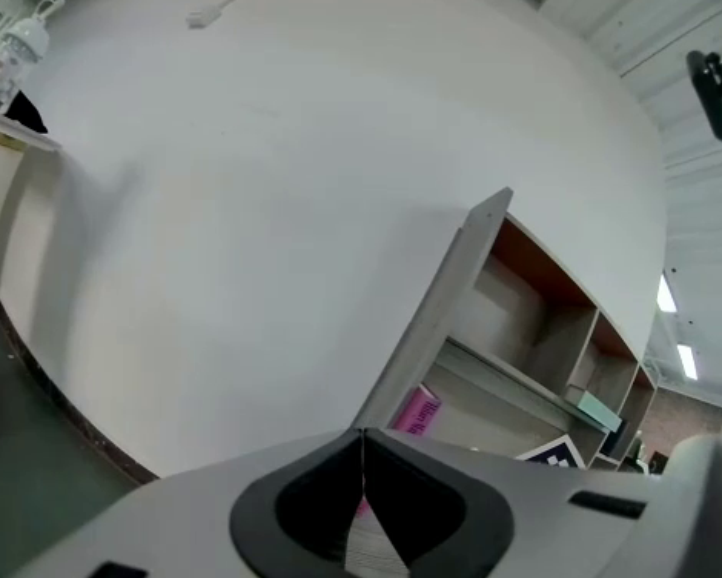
Estimate the true distance between the point at (171, 346) and the point at (254, 369).
a. 43.2 cm b. 19.7 cm c. 64.0 cm d. 29.2 cm
b
quick check: the point at (444, 217) or the point at (481, 223) closer to cam?
a. the point at (444, 217) b. the point at (481, 223)
b
Quick one: depth of the point at (318, 265)?
a. 20.2 cm b. 43.7 cm c. 4.3 cm d. 9.3 cm
b
